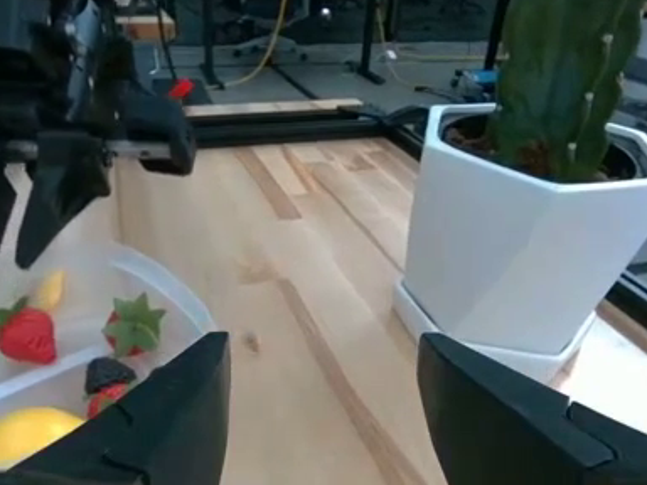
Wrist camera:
(1) Next: depth of point (187, 191) minus depth of point (378, 455).
Solution: ~10.3 inches.
(2) Who's farther from the camera here, point (118, 191) or point (573, 389)?
Solution: Point (118, 191).
(3) Could you tell me how far apart point (187, 191) and point (238, 440) really are?
Solution: ~12.5 inches.
(4) Estimate the distance that separates point (24, 36) and point (573, 389).
Solution: ~14.3 inches.
(5) Let me know the depth of point (238, 440).
Solution: ~11.3 inches.
